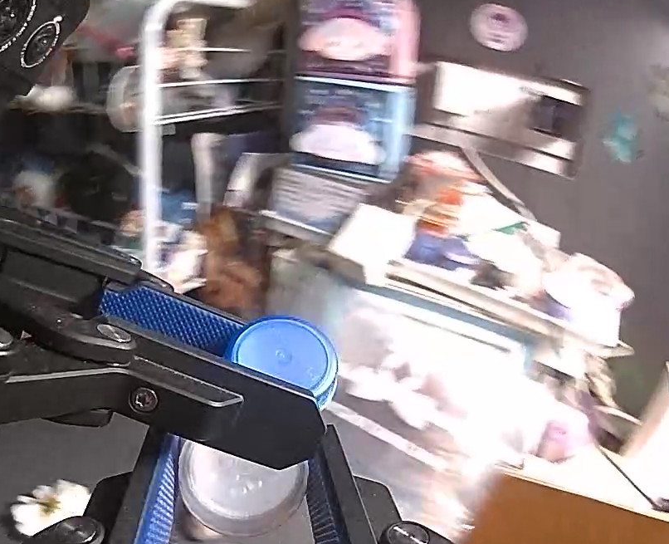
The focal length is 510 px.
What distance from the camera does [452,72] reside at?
1.710ft

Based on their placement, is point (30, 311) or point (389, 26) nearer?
point (30, 311)

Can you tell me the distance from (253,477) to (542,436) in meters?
0.38

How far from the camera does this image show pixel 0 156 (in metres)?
0.58

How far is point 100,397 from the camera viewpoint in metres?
0.07

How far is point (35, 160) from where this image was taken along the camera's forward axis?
516 mm

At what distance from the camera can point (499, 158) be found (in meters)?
0.54

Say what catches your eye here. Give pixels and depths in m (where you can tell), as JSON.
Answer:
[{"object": "white flower", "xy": [48, 507], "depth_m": 0.287}, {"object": "clear cup", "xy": [239, 487]}]

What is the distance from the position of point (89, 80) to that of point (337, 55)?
0.23 meters

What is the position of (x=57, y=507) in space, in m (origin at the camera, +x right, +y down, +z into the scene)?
(-0.187, 0.164, 0.289)

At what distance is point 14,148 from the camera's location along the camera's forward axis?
0.60 metres

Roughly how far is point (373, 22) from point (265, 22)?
162 millimetres

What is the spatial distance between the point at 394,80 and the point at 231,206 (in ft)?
0.68

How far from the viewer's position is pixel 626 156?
0.47 metres

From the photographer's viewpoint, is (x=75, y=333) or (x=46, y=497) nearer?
(x=75, y=333)

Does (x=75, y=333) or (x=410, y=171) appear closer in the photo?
(x=75, y=333)

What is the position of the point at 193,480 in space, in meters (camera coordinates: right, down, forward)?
(-0.031, 0.048, 0.107)

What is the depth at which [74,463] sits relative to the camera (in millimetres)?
359
